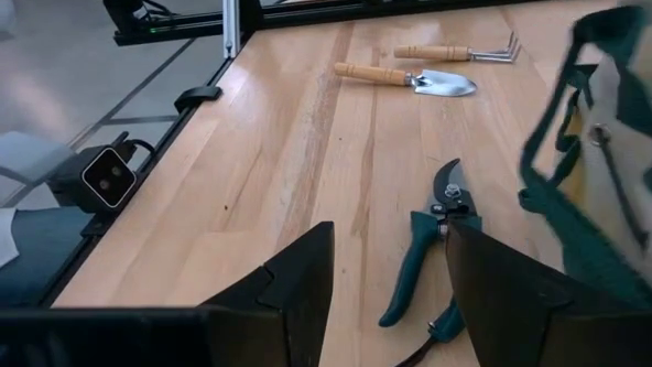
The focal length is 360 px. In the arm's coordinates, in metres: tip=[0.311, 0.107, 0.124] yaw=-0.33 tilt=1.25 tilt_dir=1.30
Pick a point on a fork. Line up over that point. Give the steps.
Fork: at (457, 51)
Spot straight below the gripper: below the picture
Gap right in the picture ≈ 0.099 m
Gap up in the picture ≈ 0.377 m
Picture right, in the arm's axes = (cos(yaw), sin(yaw)) = (cos(-0.33), sin(-0.33)) = (0.946, -0.324)
Picture up, in the arm's axes = (-sin(yaw), cos(yaw)) = (0.324, 0.946)
Move = gap right * picture right + gap up * picture up = 0.099 * (0.946, -0.324) + 0.377 * (0.324, 0.946) = (0.216, 0.325) m
Target = tip + move = (0.311, 0.107) + (0.216, 0.325) = (0.527, 0.432) m
Length of the move = sqrt(0.216^2 + 0.325^2) = 0.390 m
Lined up already (within 0.02 m)? 0.390 >= 0.02, so no
